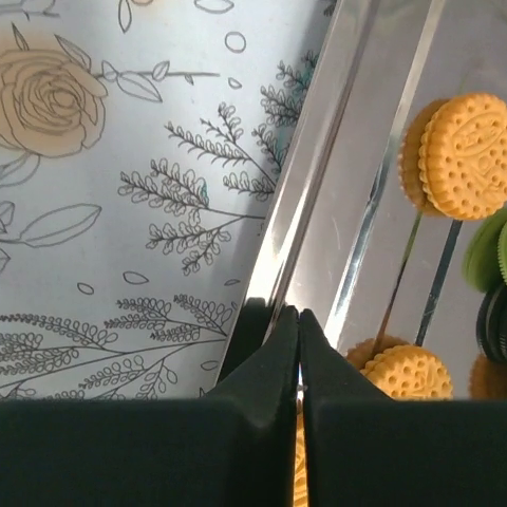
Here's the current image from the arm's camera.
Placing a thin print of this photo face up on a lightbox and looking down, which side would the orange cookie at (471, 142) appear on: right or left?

Right

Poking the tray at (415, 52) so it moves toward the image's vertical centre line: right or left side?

Right

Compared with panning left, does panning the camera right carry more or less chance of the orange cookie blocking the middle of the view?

More

